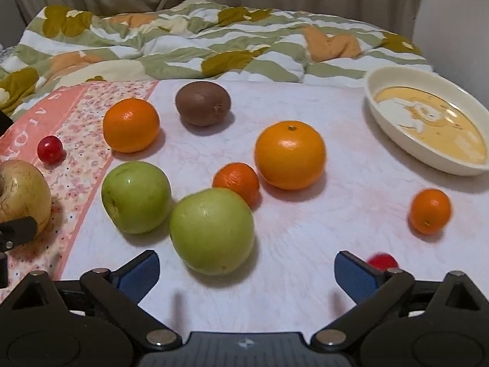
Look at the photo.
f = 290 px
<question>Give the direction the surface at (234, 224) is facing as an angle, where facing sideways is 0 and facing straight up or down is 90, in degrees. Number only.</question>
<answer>56</answer>
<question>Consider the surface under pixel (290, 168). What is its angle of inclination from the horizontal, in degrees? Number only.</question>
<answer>60</answer>
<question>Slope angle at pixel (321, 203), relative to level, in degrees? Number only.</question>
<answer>0</answer>
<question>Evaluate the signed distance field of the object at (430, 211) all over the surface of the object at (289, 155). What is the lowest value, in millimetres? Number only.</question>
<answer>76</answer>
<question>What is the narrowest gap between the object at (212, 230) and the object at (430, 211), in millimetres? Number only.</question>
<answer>127</answer>
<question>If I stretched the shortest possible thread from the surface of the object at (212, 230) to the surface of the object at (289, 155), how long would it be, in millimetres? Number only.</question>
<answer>44</answer>
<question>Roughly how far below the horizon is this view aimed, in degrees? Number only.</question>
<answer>50</answer>
